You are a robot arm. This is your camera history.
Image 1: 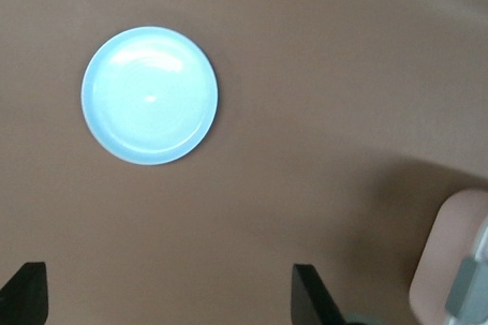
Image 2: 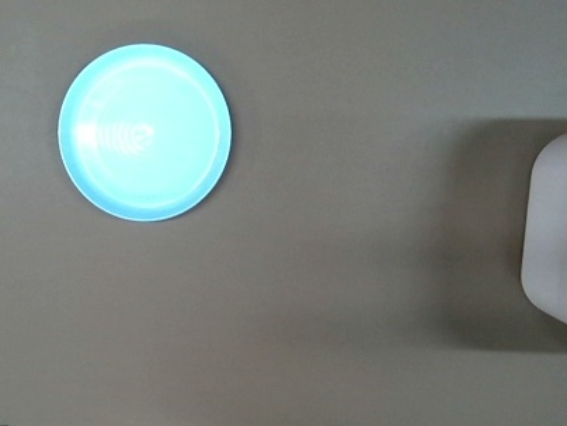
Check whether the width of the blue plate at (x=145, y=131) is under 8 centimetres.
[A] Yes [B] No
B

